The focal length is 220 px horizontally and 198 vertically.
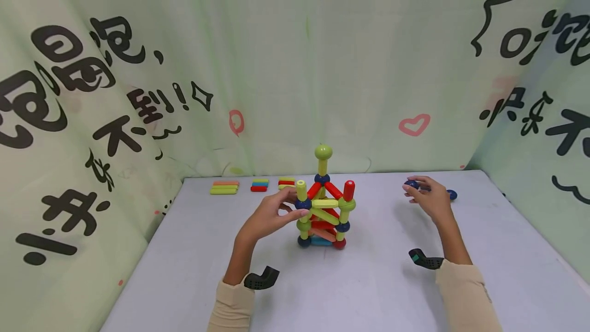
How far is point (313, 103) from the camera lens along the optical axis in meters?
0.618

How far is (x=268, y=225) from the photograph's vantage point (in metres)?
0.410

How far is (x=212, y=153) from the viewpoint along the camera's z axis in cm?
72.5

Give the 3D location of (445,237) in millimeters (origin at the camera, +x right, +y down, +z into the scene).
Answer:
(314, 159, 447)

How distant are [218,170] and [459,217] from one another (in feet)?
2.435

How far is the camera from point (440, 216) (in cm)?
45.9

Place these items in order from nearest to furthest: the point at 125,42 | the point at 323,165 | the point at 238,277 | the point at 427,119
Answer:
the point at 238,277
the point at 323,165
the point at 125,42
the point at 427,119

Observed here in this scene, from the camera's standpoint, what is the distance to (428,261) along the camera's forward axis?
0.443 meters

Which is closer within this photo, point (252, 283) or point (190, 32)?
point (252, 283)

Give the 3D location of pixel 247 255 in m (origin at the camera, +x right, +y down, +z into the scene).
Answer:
(-0.072, 0.183, 0.410)

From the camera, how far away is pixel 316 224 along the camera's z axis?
52.2 centimetres

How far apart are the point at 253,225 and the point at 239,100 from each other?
392mm

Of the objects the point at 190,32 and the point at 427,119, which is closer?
the point at 190,32

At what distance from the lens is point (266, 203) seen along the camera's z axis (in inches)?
16.79

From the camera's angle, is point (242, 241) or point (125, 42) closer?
point (242, 241)

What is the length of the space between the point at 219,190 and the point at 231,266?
0.368 metres

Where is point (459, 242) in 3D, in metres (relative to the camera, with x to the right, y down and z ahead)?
(0.330, 0.163, 0.430)

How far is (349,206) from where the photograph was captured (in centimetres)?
43.7

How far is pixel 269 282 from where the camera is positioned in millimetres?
401

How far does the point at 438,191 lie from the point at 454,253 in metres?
0.140

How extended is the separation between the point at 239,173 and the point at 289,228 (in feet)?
0.905

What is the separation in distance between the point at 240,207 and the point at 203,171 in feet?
0.664

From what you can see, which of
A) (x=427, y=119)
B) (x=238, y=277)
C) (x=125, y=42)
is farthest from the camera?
(x=427, y=119)
